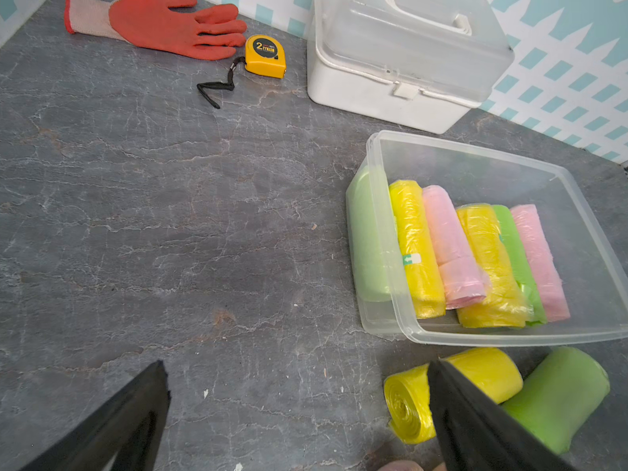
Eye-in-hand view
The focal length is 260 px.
> Please estimate how far the loose yellow roll at pixel 406,405 lies ahead of the gripper tips along its pointing axis.
Roughly 8.0 cm.
> I need to center on the loose yellow roll at pixel 406,405. Shift left or right?
Right.
